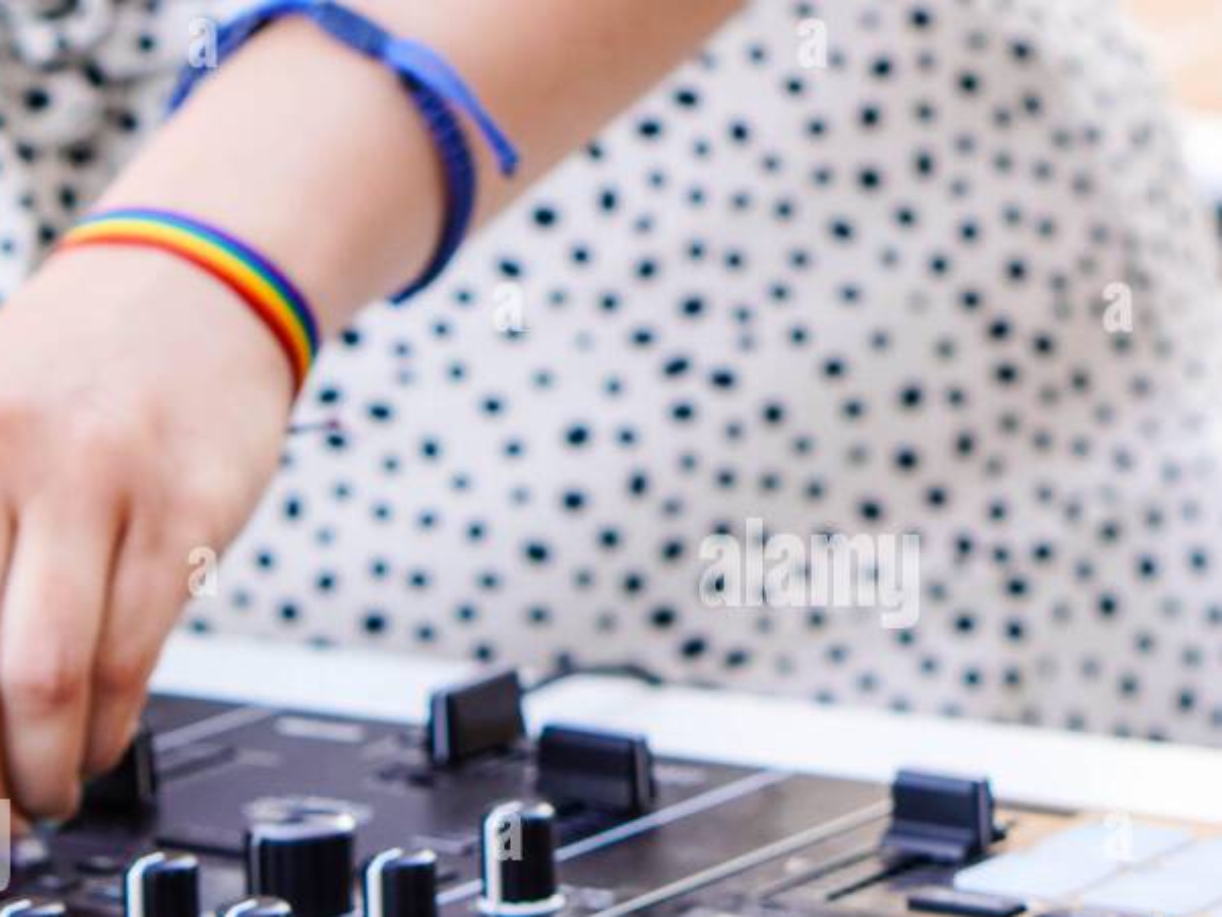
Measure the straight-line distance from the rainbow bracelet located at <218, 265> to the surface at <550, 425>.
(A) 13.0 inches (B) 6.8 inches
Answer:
A
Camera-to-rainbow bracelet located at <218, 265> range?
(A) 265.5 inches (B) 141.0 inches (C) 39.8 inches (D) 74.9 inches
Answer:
C
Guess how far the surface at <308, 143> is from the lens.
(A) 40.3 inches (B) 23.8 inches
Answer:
A
